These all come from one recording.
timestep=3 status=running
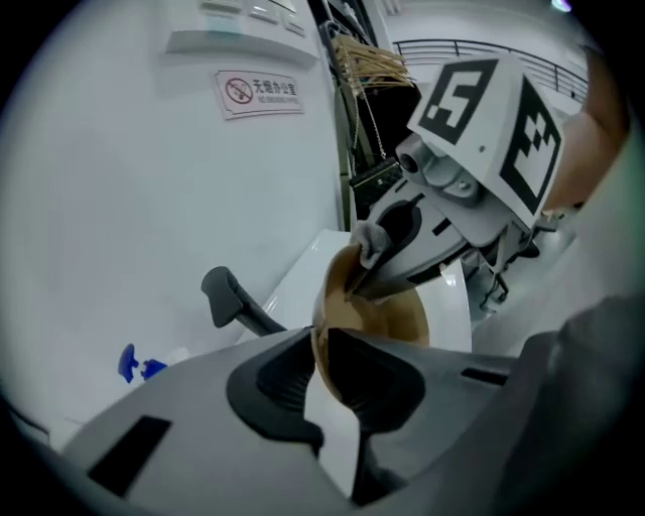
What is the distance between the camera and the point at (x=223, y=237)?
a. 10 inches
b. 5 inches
a. 10 inches
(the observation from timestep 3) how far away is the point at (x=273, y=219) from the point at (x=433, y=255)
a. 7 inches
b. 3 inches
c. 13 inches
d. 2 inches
c. 13 inches
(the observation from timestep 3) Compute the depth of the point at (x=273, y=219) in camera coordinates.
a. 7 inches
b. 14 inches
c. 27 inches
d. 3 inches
b. 14 inches
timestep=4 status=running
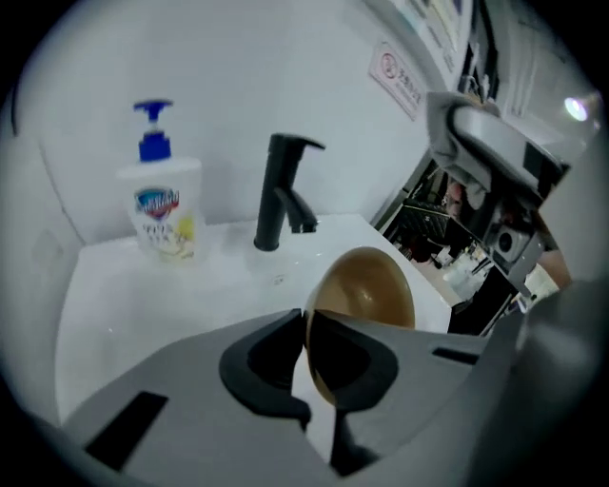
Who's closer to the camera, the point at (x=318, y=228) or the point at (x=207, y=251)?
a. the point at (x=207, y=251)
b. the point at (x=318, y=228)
a. the point at (x=207, y=251)
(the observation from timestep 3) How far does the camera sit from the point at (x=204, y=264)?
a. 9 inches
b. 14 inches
a. 9 inches
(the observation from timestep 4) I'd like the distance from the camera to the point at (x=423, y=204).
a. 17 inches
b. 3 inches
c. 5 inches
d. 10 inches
a. 17 inches
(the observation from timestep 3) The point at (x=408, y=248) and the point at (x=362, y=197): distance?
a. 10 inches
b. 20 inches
b. 20 inches
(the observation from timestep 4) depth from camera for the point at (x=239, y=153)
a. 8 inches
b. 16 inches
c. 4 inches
a. 8 inches
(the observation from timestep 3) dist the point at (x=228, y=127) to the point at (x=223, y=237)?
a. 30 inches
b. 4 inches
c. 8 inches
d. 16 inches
c. 8 inches
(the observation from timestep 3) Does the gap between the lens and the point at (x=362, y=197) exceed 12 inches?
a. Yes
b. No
a. Yes
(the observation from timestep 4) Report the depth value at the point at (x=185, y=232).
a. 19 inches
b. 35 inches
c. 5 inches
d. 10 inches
c. 5 inches
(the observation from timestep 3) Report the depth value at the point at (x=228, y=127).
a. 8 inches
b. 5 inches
a. 8 inches
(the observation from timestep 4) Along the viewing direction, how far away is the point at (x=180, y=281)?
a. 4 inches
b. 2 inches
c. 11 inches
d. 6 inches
d. 6 inches
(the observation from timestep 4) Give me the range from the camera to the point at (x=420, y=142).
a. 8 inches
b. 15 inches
b. 15 inches
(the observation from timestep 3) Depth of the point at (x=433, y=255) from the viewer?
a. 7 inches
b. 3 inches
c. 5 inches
b. 3 inches
